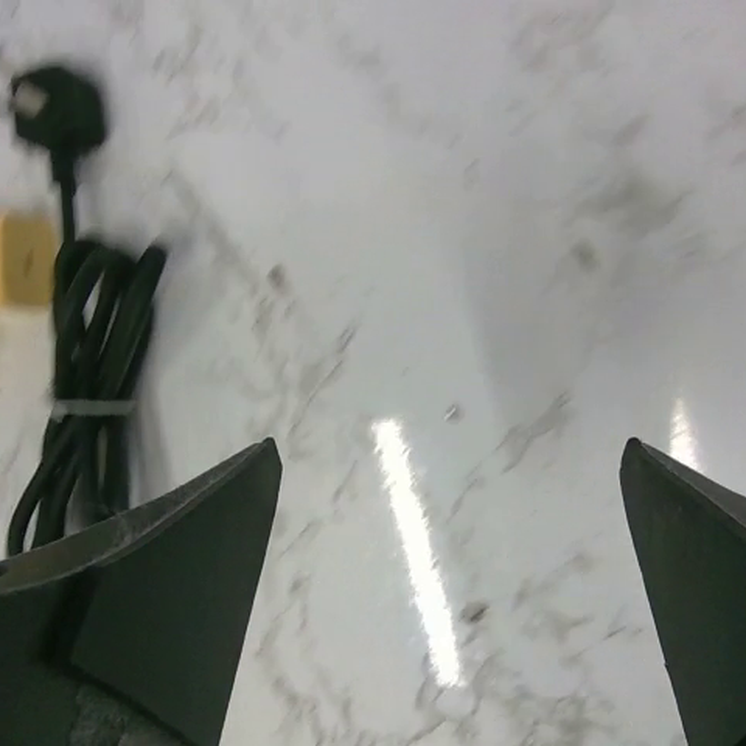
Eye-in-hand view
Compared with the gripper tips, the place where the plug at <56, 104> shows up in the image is higher.
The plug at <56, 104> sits 24 centimeters from the gripper's fingertips.
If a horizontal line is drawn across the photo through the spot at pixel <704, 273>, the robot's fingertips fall below it.
